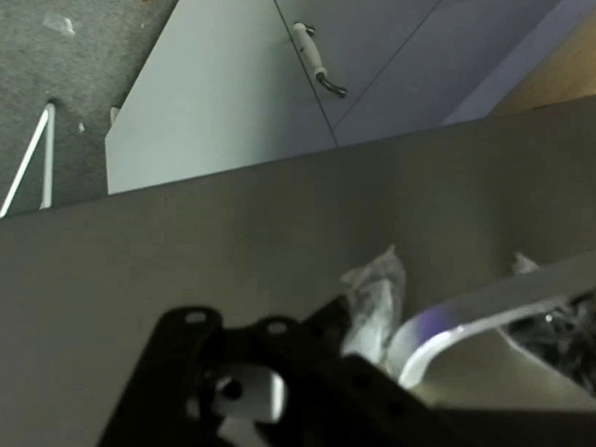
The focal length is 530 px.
estimated depth of point 387,432 (inches) ... 3.1
range to point 292,121 (inches) ... 19.8
closest to lens, point 312,81 or point 193,396 ... point 193,396
